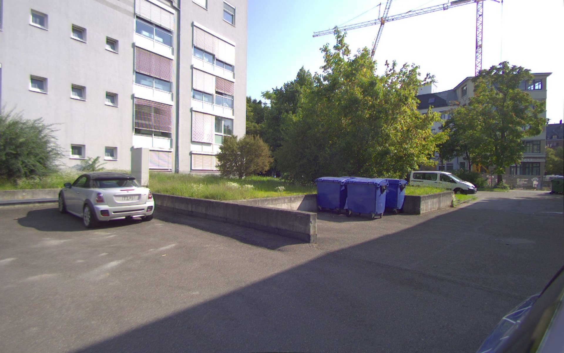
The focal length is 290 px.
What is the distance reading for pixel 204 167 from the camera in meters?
22.5

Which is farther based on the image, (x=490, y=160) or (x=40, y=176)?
(x=490, y=160)

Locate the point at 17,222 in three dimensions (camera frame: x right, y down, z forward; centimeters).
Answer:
(-692, 125, 774)

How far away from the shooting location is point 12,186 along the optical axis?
32.0 feet

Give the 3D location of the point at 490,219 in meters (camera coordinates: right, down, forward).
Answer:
(7.43, 1.56, 10.23)

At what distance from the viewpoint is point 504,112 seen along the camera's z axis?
3293 cm

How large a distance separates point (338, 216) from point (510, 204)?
12.8 meters

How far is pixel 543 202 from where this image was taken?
17.3m

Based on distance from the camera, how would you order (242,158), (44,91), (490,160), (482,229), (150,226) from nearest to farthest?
(150,226), (482,229), (44,91), (242,158), (490,160)

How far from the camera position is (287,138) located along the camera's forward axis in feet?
55.7

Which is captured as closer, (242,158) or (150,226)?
(150,226)

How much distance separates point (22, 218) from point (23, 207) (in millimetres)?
1787

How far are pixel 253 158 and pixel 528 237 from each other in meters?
15.0

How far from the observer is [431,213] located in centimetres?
1139

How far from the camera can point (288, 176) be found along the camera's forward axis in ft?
56.4

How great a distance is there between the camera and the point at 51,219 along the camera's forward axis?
8227mm

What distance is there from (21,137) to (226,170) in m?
10.7

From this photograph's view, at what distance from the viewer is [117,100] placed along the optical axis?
17355 millimetres

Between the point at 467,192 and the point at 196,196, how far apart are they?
21.4 metres

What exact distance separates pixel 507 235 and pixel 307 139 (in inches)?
385

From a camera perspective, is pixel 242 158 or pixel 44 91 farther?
pixel 242 158

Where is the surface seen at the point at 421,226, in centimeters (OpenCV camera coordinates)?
(423, 152, 862)

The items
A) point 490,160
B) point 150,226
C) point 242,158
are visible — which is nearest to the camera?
point 150,226
